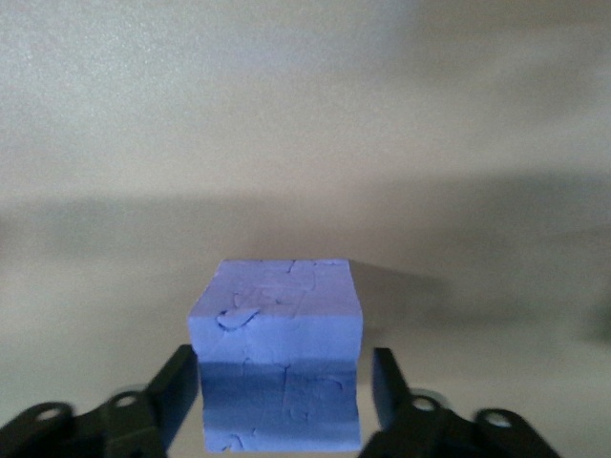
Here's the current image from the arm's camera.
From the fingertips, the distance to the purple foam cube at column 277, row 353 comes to 4.2 centimetres.
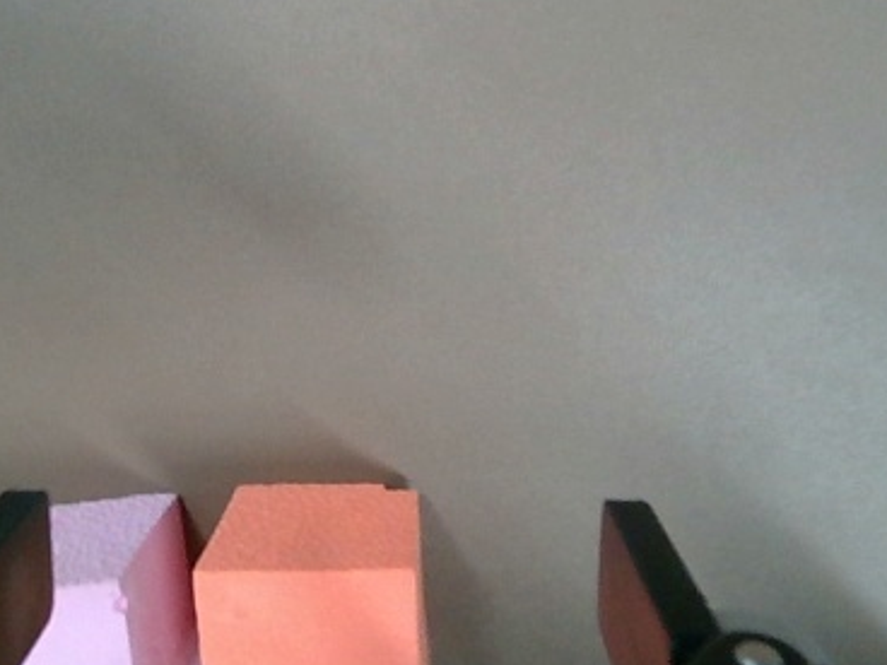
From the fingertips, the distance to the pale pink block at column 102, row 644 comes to 12.1 centimetres.
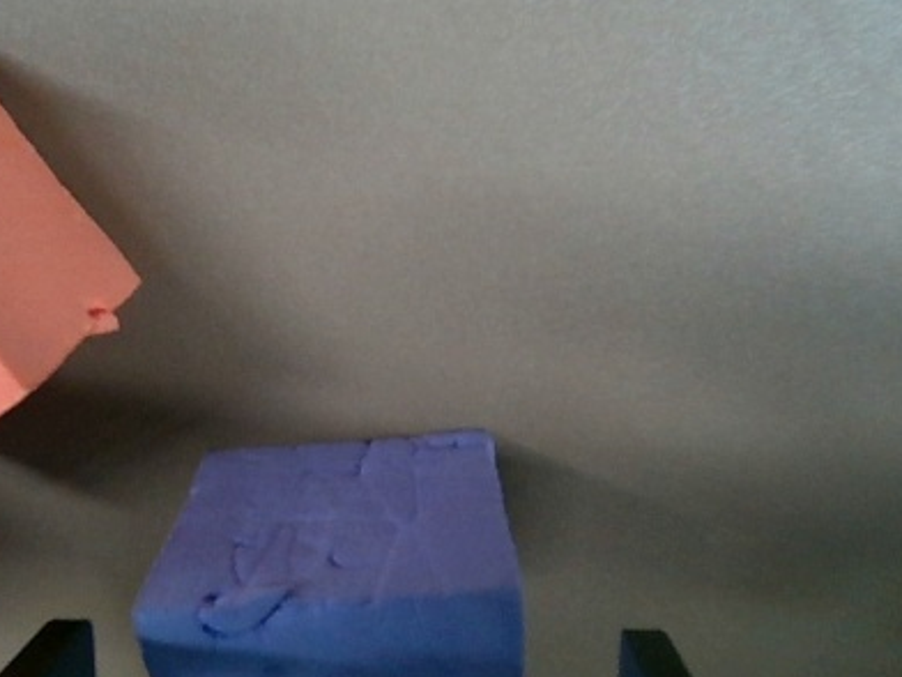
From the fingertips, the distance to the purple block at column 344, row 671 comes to 2.6 centimetres.
